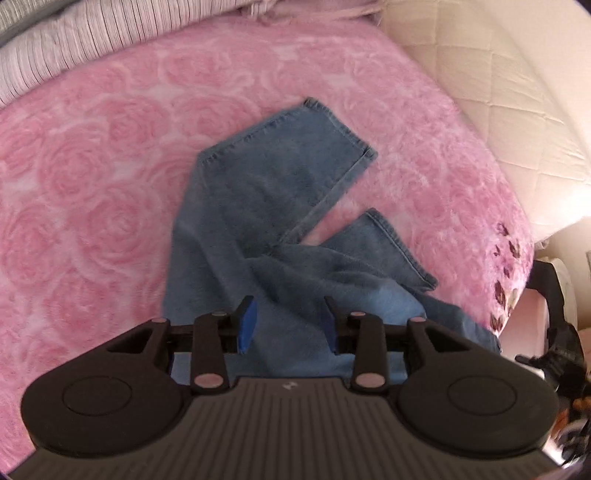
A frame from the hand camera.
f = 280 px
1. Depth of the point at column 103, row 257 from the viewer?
Roughly 27.3 cm.
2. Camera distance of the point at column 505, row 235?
Roughly 49.1 cm.
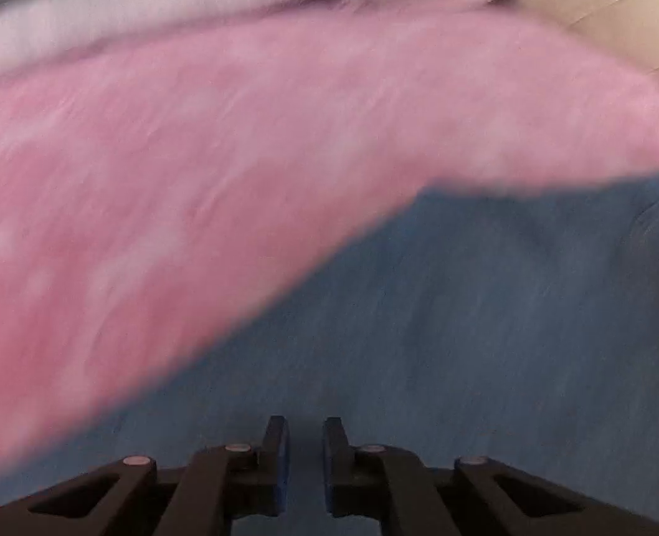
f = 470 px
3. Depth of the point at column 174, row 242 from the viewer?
Roughly 25.7 cm.
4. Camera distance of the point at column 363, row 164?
Roughly 32.9 cm.
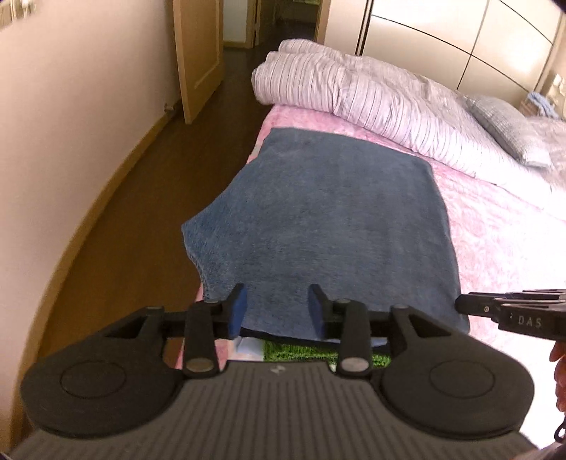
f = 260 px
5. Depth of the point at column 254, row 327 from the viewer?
Roughly 19.3 cm.
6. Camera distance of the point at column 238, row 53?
Roughly 247.7 cm.
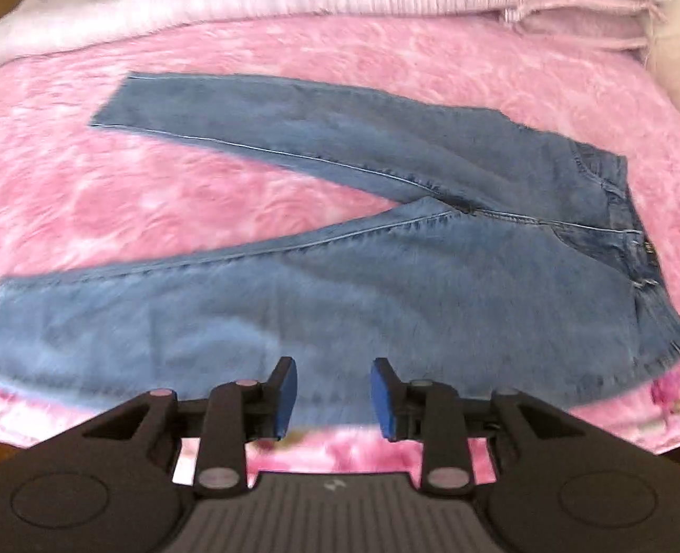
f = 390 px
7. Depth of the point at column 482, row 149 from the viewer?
Roughly 51.8 cm.
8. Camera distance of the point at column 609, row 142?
Roughly 54.4 cm.
